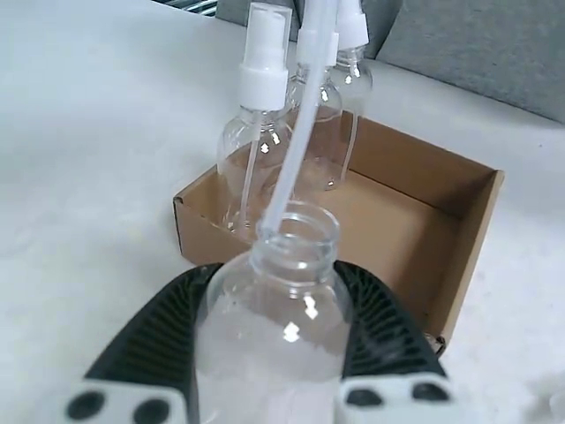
farther target (the box floor at (398, 221), the point at (36, 299)): box floor at (398, 221)
nearest pick (the point at (172, 330), the point at (541, 162)): point at (172, 330)
viewer distance to the point at (494, 365) (inches): 9.6
